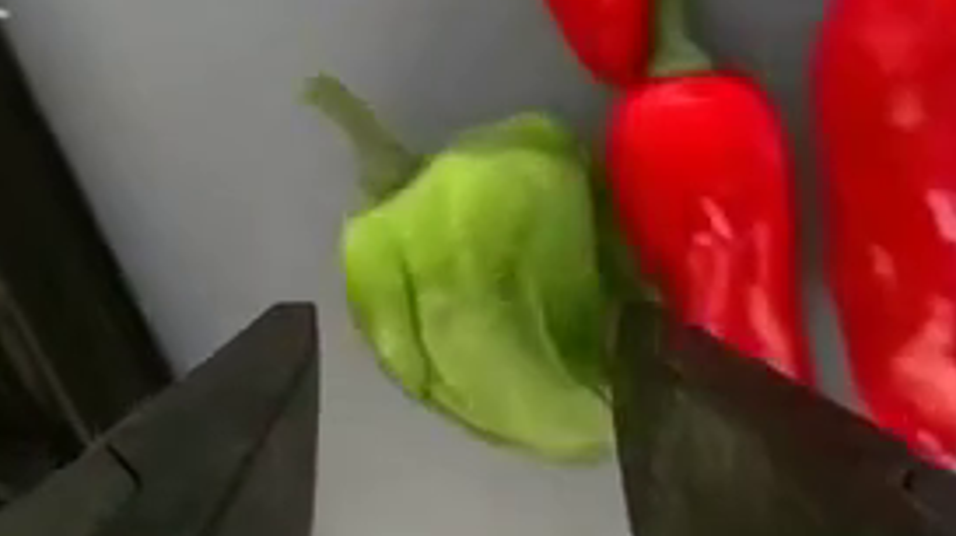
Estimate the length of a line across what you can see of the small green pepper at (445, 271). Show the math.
True size ≈ 2.8 cm
Edges: (349, 293), (598, 238)
Size in the image = sqrt((598 - 349)^2 + (293 - 238)^2) = 255 px
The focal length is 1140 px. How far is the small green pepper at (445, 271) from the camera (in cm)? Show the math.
Distance from the camera = focal length * true size / size in the image = 1140 * 2.8 / 255 = 12.5 cm
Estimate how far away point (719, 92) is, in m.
0.114
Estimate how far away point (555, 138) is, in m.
0.125
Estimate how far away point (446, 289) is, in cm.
12.0
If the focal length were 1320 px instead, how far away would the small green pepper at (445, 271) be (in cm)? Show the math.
Distance from the camera = focal length * true size / size in the image = 1320 * 2.8 / 255 = 14.5 cm
